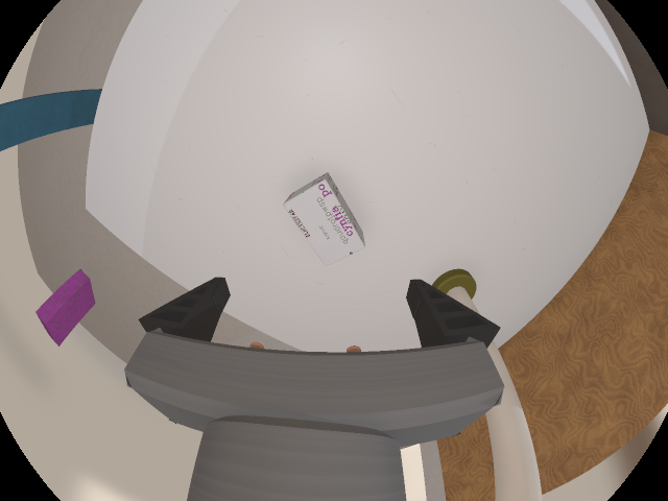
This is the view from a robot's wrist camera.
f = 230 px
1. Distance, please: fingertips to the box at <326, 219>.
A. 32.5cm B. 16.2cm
B
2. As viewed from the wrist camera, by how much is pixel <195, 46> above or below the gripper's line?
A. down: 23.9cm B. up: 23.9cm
B
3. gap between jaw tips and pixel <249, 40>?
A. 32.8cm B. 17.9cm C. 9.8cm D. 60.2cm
A
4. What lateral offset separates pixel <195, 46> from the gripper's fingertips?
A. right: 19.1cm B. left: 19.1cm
B
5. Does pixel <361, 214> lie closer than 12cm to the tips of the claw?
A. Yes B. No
B
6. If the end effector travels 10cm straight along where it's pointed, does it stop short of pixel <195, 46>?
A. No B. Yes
B
